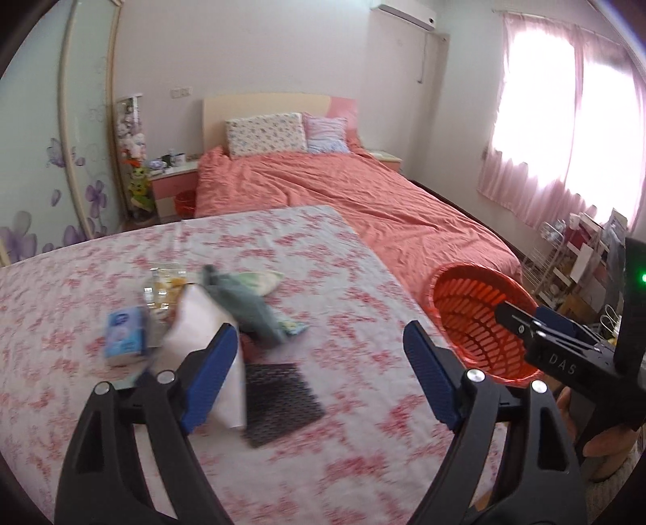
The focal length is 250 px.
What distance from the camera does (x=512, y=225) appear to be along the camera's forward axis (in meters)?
1.914

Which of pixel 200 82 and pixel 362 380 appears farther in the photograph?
pixel 200 82

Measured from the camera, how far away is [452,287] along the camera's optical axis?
44.7 centimetres

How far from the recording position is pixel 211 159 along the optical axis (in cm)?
158.6

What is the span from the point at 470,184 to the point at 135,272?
2.920 m

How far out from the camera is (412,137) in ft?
8.746

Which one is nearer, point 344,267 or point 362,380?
point 362,380

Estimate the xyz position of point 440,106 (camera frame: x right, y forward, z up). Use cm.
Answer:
(144.0, 230.9, 190.9)

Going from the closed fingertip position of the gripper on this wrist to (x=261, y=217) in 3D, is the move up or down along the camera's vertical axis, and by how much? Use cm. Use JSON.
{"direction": "up", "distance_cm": 12.7}

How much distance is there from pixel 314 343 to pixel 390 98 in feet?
9.402

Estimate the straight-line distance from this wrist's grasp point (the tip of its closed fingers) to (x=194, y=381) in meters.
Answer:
0.075

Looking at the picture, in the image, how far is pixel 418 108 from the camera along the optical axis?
2.430m

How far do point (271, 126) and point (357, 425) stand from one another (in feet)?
6.894

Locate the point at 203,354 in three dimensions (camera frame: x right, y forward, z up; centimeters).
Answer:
(-4.6, 8.4, -3.5)

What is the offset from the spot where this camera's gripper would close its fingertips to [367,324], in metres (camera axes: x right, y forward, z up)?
(0.056, 0.160, -0.038)

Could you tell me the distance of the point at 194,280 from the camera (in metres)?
0.321

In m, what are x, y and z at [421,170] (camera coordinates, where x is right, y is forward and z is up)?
(1.300, 2.875, 1.217)

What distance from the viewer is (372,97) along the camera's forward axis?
2.169 metres

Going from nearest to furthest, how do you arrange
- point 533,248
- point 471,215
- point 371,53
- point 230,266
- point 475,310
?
1. point 230,266
2. point 475,310
3. point 533,248
4. point 371,53
5. point 471,215

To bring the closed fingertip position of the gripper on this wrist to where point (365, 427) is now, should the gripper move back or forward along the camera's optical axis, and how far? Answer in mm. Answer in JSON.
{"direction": "forward", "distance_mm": 59}

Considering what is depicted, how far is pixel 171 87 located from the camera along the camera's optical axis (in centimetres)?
139.7

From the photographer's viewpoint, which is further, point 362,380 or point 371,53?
point 371,53

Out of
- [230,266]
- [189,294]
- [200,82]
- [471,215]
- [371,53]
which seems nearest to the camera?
[189,294]

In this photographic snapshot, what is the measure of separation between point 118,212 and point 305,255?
219.1 cm

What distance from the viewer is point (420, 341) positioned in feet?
0.312

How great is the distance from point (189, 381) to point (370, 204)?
4.193 ft

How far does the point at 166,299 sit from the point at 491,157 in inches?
108.41
